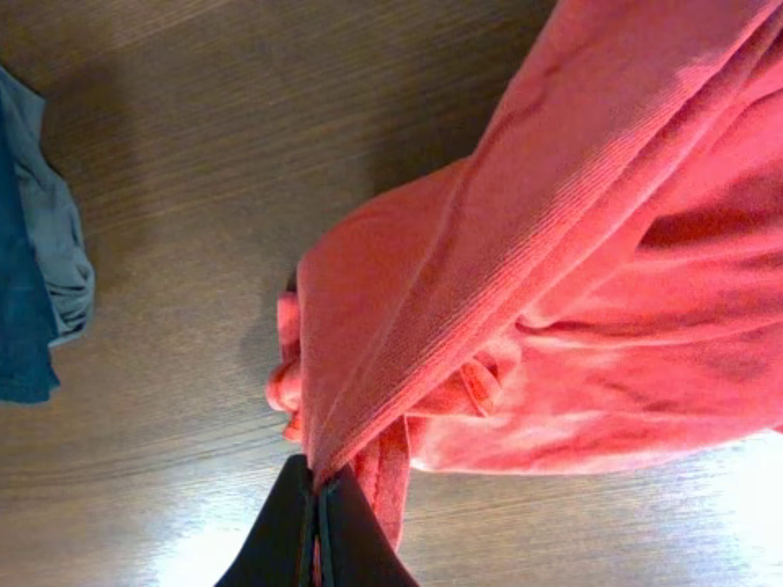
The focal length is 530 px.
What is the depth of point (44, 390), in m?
0.29
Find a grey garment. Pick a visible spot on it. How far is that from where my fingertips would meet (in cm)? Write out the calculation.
Where the fingertips would meet: pixel (317, 482), depth ≈ 9.5 cm
Grey garment: pixel (51, 212), depth ≈ 31.6 cm
Ahead = object depth − fingertip depth = 31.6 − 9.5 = 22.1 cm
Right of the fingertips ≈ -16.1 cm
Down from the fingertips ≈ -8.3 cm
Distance = √(ahead² + right² + down²) = √(22.1² + (-16.1)² + (-8.3)²) = 28.6 cm
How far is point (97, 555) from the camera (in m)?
0.40
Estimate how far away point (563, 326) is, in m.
0.28
